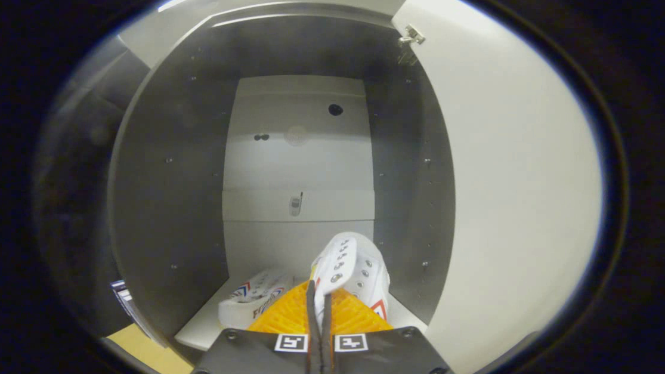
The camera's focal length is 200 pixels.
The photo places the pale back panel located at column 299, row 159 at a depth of 42.1 cm.
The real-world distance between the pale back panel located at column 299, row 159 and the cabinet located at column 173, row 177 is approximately 26.7 cm.
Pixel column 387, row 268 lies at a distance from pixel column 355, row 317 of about 28.9 cm.
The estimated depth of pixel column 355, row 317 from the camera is 8.3 cm.
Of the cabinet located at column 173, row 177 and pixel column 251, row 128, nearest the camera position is the cabinet located at column 173, row 177.
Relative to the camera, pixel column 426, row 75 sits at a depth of 20.4 cm.
